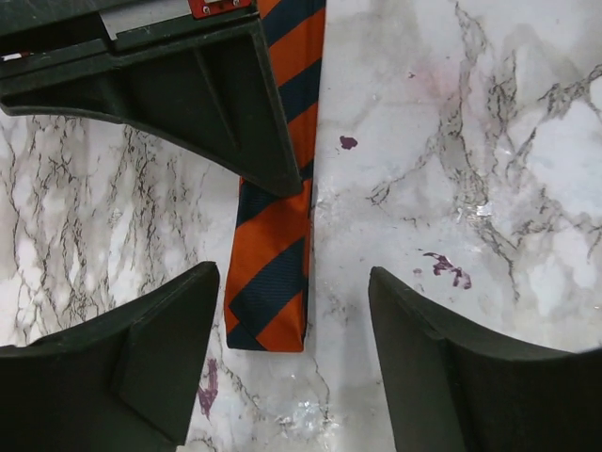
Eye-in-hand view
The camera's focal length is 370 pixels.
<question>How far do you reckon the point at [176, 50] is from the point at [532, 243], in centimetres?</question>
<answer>about 17.2 cm</answer>
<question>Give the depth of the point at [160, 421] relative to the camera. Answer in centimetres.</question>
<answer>about 9.5 cm</answer>
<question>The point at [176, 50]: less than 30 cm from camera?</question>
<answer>yes</answer>
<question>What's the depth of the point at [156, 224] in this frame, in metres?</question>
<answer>about 0.210 m</answer>
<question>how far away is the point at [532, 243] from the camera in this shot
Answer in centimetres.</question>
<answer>about 17.1 cm</answer>
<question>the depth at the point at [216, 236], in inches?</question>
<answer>about 7.9 in</answer>
